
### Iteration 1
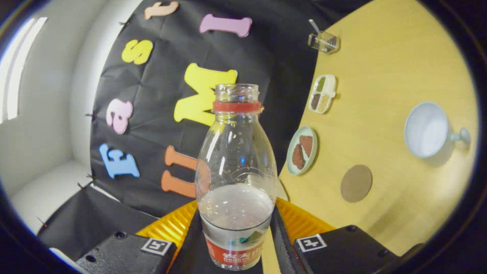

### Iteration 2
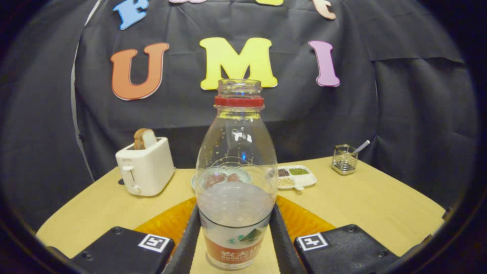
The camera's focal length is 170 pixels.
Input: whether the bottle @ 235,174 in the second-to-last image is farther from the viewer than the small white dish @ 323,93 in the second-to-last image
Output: Nope.
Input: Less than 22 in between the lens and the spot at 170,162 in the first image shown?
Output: Nope.
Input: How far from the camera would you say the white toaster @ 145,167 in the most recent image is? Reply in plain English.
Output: From where the picture was taken, the white toaster @ 145,167 in the most recent image is about 15.4 in away.
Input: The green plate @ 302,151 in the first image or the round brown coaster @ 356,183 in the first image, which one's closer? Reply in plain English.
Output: Of the round brown coaster @ 356,183 in the first image and the green plate @ 302,151 in the first image, nearest the camera position is the round brown coaster.
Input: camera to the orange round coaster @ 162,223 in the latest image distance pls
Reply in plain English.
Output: Along the camera's viewing axis, the orange round coaster @ 162,223 in the latest image is 3.5 in out.
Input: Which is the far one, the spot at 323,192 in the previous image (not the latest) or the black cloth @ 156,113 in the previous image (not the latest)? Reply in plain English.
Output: Between the spot at 323,192 in the previous image (not the latest) and the black cloth @ 156,113 in the previous image (not the latest), the greater distance from the camera belongs to the black cloth @ 156,113 in the previous image (not the latest).
